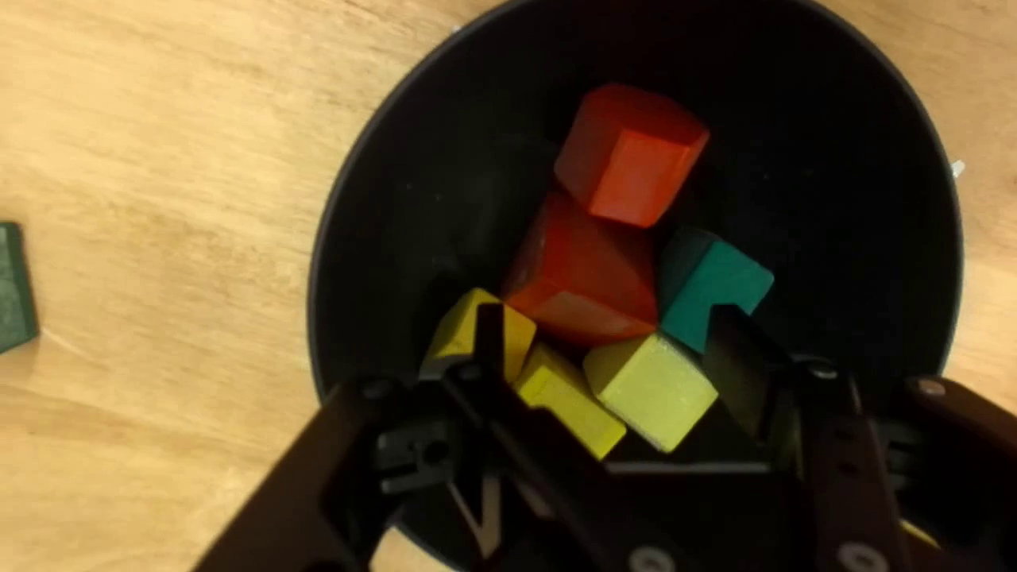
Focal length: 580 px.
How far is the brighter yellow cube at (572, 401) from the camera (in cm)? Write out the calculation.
Physical size ≈ 3.8 cm
Edge pixels: (524, 365), (621, 438)
Apparent size = √((621 − 524)² + (438 − 365)²) = 121 px
Distance from the camera = focal length × physical size / apparent size = 580 × 3.8 / 121 = 18.2 cm
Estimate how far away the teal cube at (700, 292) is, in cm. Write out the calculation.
Physical size ≈ 3.2 cm
Edge pixels: (670, 337), (732, 245)
Apparent size = √((732 − 670)² + (337 − 245)²) = 111 px
Distance from the camera = focal length × physical size / apparent size = 580 × 3.2 / 111 = 16.7 cm
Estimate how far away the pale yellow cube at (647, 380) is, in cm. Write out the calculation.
Physical size ≈ 2.8 cm
Edge pixels: (617, 417), (676, 348)
Apparent size = √((676 − 617)² + (417 − 348)²) = 91 px
Distance from the camera = focal length × physical size / apparent size = 580 × 2.8 / 91 = 17.8 cm
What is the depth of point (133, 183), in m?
0.187
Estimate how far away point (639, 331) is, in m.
0.177
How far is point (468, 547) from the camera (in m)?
0.164
